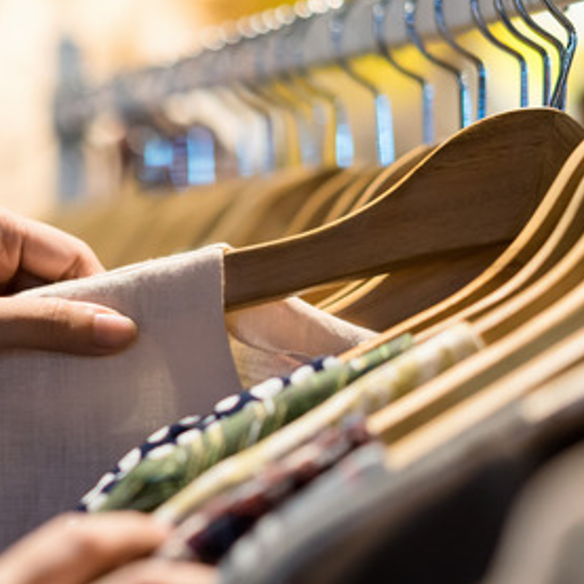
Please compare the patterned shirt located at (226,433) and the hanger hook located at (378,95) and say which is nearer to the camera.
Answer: patterned shirt
